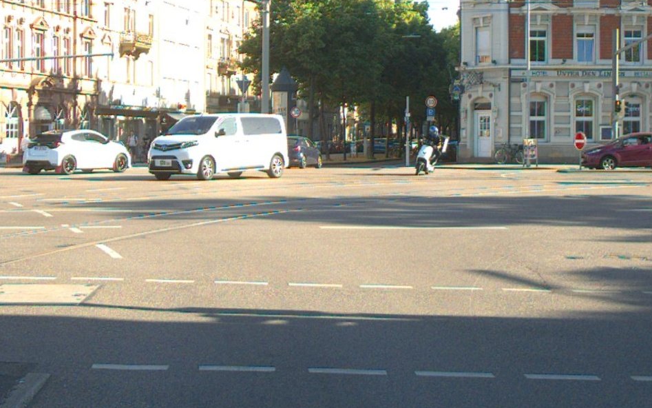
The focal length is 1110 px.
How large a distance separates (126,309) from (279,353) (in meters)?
1.96

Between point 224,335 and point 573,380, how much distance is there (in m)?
2.48

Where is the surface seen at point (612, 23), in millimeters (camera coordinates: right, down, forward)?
(14930, -8956, 58312)

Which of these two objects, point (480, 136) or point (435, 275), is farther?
point (480, 136)

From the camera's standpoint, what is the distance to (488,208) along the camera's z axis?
2091cm

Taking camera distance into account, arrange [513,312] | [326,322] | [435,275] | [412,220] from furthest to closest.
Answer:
[412,220], [435,275], [513,312], [326,322]

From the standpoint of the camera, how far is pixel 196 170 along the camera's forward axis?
31.5 meters

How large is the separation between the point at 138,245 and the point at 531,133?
46.9 m

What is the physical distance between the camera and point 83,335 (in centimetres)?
800

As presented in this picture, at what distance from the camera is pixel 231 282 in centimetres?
1073

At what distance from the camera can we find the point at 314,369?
23.6 feet

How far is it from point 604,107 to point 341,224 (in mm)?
43865

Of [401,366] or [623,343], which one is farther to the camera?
[623,343]

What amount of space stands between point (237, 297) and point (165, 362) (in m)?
2.57

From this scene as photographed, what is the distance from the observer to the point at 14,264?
1178 centimetres

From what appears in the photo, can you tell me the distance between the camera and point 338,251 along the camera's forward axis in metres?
13.6

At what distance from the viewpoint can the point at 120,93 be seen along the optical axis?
78.9 metres

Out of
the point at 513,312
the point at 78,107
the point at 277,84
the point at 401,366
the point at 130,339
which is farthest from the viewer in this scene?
the point at 78,107

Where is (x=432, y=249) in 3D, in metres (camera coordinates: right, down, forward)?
(1.34, 0.54, 14.11)

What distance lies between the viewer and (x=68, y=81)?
7149 cm

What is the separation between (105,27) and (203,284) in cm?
6869

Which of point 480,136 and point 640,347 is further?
point 480,136

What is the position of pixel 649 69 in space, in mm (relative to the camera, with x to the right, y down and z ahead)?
(16839, -6703, 58372)
